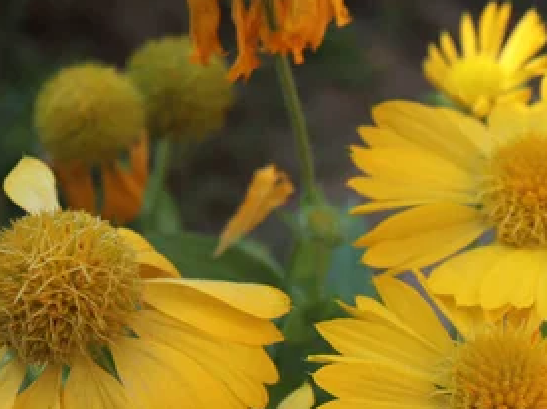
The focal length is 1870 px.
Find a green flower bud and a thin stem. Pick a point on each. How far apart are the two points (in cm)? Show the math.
Green flower bud: pixel (88, 114), depth ≈ 39.4 cm
Thin stem: pixel (297, 118), depth ≈ 35.6 cm
Offset across the image ≈ 4.7 cm
Depth offset = 39.4 − 35.6 = 3.8 cm
Distance = √(offset across the image² + depth offset²) = √(4.7² + 3.8²) = 6.0 cm
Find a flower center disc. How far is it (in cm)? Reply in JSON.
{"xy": [56, 286], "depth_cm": 31.7}
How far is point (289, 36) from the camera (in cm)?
34.6
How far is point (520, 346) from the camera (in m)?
0.337
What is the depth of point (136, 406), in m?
0.313
